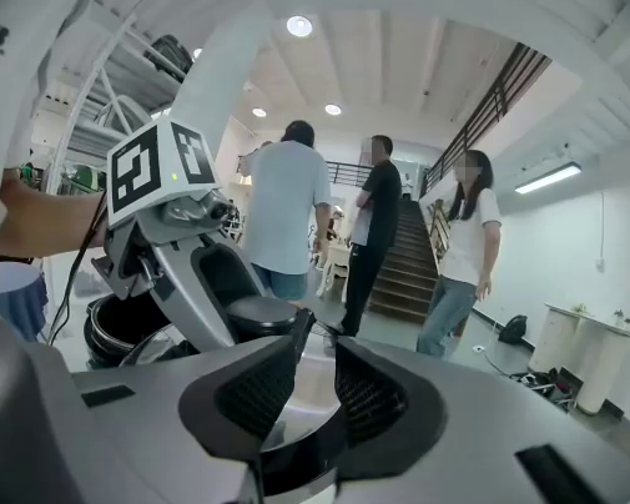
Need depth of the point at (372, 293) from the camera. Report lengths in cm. The depth is 273.2 centimetres.
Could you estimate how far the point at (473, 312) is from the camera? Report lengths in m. That's 3.275 metres.
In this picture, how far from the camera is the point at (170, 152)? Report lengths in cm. Looks like 10.1 centimetres.
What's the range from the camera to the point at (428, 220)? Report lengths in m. Close to 4.505 metres.
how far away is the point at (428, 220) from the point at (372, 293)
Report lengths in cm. Somewhere around 313.6 centimetres.
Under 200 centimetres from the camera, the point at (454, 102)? no
